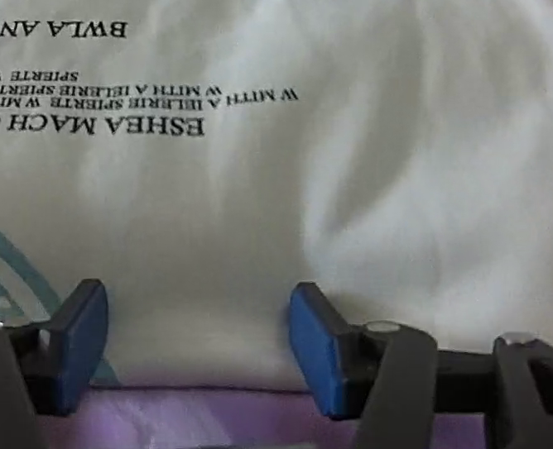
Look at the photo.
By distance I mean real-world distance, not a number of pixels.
Q: Calculate the distance from point column 452, row 98 to point column 317, row 187.
A: 2 in
Q: Calculate the distance from point column 329, row 93 to point column 31, row 16.
A. 4 in B. 9 in C. 2 in
A: A. 4 in
Q: Calculate the distance from point column 303, row 71 to point column 447, row 67.
A. 1 in B. 2 in
A: B. 2 in
